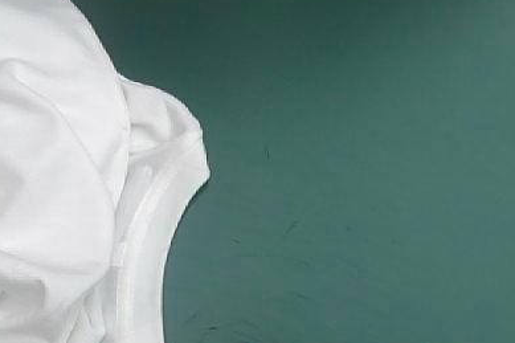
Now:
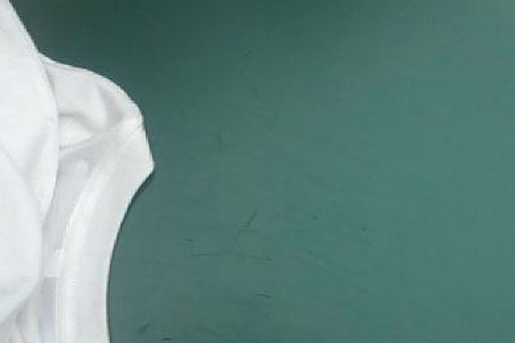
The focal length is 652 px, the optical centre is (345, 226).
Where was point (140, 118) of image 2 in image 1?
[200, 132]
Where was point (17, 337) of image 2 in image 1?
[84, 315]
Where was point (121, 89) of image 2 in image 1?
[184, 106]
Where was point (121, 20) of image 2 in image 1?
[187, 46]
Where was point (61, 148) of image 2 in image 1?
[131, 154]
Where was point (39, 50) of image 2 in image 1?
[116, 69]
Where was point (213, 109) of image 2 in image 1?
[263, 127]
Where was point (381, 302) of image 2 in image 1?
[405, 307]
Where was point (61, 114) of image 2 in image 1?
[133, 125]
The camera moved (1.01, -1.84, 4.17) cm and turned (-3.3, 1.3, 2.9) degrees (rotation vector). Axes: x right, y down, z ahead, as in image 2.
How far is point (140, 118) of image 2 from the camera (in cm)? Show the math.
Same point in image 1: (200, 132)
Lens distortion: small
Without the rotation = (200, 132) rotated by (3.3, -1.3, -2.9) degrees = (177, 101)
Disparity in x = 177 − 140 = 37 px
Pixels from centre = 177 − 345 = -168 px
Depth = (focal length × move right − pixels from centre × move ahead) / disparity = (652 × 1.01 − (-168) × 4.17) / 37 = (658.52 − (-700.56)) / 37 = 1359.08 / 37 = 36.7 cm
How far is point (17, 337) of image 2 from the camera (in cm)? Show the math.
Same point in image 1: (84, 315)
Lens distortion: small
Without the rotation = (84, 315) rotated by (3.3, -1.3, -2.9) degrees = (72, 291)
Disparity in x = 72 − 17 = 55 px
Pixels from centre = 72 − 345 = -273 px
Depth = (focal length × move right − pixels from centre × move ahead) / disparity = (652 × 1.01 − (-273) × 4.17) / 55 = (658.52 − (-1138.41)) / 55 = 1796.93 / 55 = 32.7 cm
